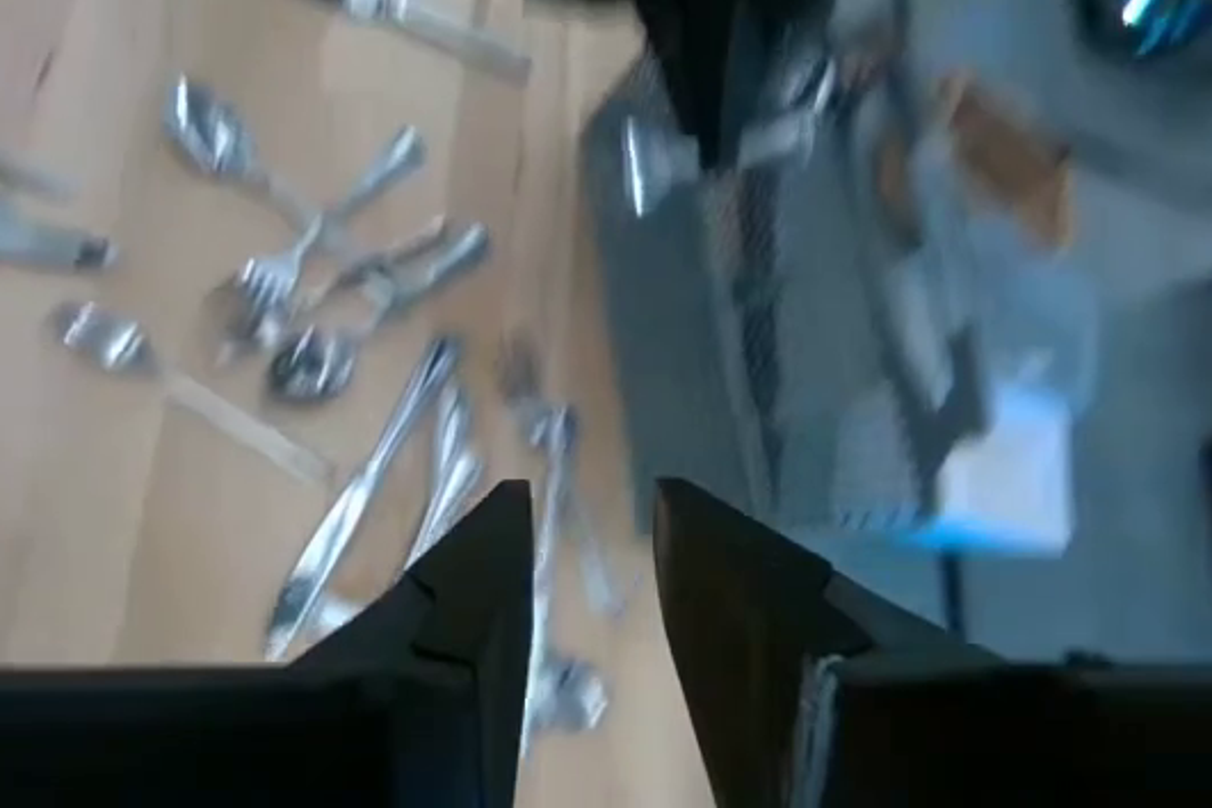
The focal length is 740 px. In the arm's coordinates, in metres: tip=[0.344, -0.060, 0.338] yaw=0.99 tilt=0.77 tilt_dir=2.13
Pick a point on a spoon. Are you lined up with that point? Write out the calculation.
Spoon: at (309, 375)
Going straight down, the gripper lands at: (308, 608)
Error right in the picture ≈ -0.013 m
Error up in the picture ≈ 0.130 m
Picture right, in the arm's axes = (cos(yaw), sin(yaw)) = (cos(0.99), sin(0.99)) = (0.549, 0.836)
Picture up, in the arm's axes = (-sin(yaw), cos(yaw)) = (-0.836, 0.549)
Move = error right × picture right + error up × picture up = -0.013 × (0.549, 0.836) + 0.130 × (-0.836, 0.549) = (-0.116, 0.061) m
Target = tip + move = (0.344, -0.060) + (-0.116, 0.061) = (0.228, 0.001) m
Length of the move = √((-0.116)² + 0.061²) = 0.131 m
Lined up (within 0.02 m)? 0.131 ≥ 0.02, so no
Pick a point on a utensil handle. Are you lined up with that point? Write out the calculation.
Utensil handle: at (188, 393)
Going straight down, the gripper lands at: (308, 608)
Error right in the picture ≈ -0.076 m
Error up in the picture ≈ 0.113 m
Picture right, in the arm's axes = (cos(yaw), sin(yaw)) = (cos(0.99), sin(0.99)) = (0.549, 0.836)
Picture up, in the arm's axes = (-sin(yaw), cos(yaw)) = (-0.836, 0.549)
Move = error right × picture right + error up × picture up = -0.076 × (0.549, 0.836) + 0.113 × (-0.836, 0.549) = (-0.136, -0.001) m
Target = tip + move = (0.344, -0.060) + (-0.136, -0.001) = (0.208, -0.061) m
Length of the move = √((-0.136)² + (-0.001)²) = 0.136 m
Lined up (within 0.02 m)? 0.136 ≥ 0.02, so no
